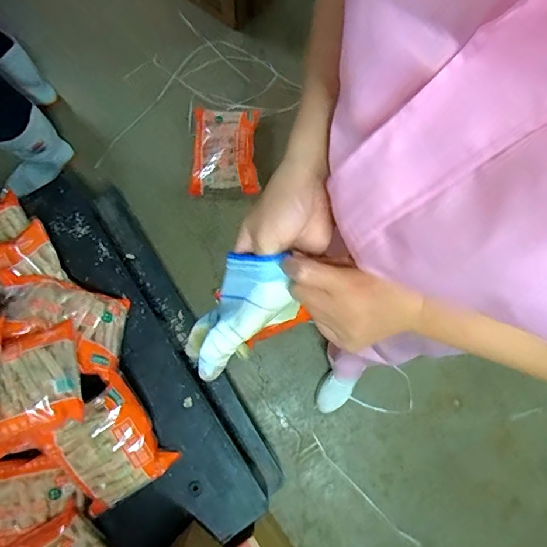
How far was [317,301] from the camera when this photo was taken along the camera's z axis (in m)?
0.361

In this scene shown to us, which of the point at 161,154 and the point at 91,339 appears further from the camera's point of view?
the point at 161,154

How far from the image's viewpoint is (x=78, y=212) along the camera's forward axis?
1179 mm

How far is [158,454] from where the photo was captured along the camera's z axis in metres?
1.021

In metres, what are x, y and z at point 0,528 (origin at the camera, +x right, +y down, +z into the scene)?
(-0.613, 0.573, 0.998)

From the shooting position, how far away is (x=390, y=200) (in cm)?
28.1

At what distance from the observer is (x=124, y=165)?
1472 mm

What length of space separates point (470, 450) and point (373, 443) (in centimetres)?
29.7

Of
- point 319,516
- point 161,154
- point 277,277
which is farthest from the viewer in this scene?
point 161,154

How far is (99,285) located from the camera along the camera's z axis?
3.717 feet

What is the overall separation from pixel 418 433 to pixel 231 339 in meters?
1.199

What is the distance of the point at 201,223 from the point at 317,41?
1.108 meters

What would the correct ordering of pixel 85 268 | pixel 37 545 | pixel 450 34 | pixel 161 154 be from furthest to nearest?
pixel 161 154
pixel 85 268
pixel 37 545
pixel 450 34

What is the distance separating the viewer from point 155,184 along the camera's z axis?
147.0 centimetres

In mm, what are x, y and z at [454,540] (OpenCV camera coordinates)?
(525, 777, 1292)

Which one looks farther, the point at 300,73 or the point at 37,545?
the point at 300,73

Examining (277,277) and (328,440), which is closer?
(277,277)

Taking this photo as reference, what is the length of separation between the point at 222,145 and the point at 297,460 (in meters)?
1.033

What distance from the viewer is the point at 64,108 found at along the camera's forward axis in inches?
62.55

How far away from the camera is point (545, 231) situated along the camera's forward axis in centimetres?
18.0

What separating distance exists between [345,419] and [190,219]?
31.69 inches

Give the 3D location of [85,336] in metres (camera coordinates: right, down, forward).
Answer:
(-0.423, 0.142, 0.999)

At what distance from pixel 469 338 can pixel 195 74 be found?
147.8 centimetres
